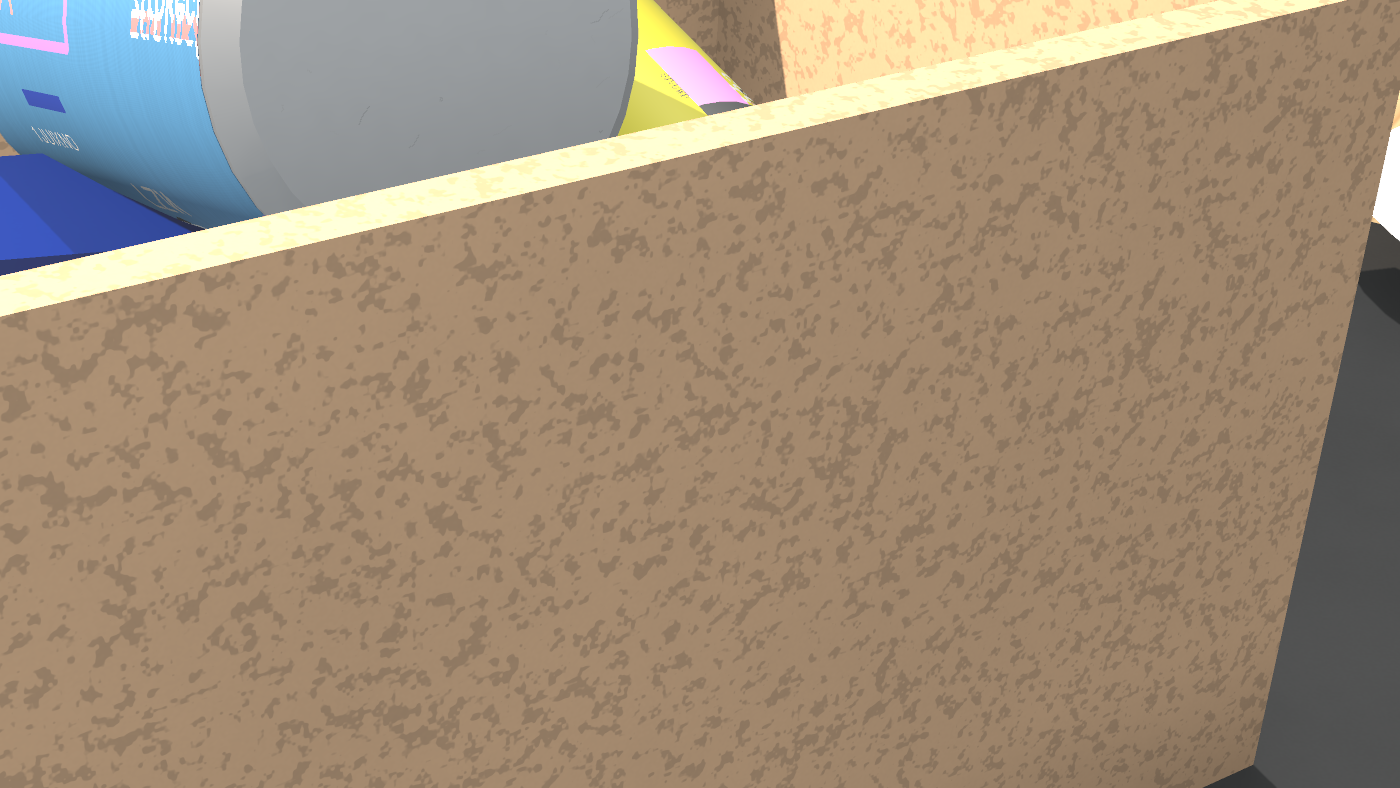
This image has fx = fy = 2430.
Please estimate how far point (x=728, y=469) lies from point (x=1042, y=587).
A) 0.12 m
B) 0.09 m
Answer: B) 0.09 m
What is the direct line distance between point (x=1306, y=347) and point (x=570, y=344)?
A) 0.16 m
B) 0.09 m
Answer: A) 0.16 m
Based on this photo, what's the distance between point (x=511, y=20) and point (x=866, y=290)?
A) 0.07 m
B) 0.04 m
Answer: A) 0.07 m
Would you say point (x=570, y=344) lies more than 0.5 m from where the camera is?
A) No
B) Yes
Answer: A) No
